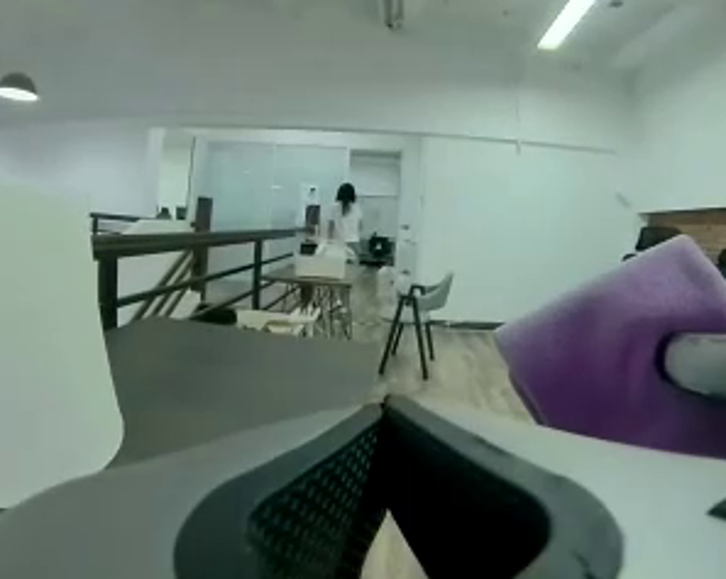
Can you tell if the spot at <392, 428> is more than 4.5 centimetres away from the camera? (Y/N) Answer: Y
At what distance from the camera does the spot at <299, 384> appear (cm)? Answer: 85.9 centimetres
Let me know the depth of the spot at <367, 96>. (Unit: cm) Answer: 360.3 centimetres
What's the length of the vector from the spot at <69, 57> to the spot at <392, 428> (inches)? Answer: 229.3 inches
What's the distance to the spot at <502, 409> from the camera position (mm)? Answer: 2289 millimetres
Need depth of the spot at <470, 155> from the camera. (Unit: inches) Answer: 147.4 inches
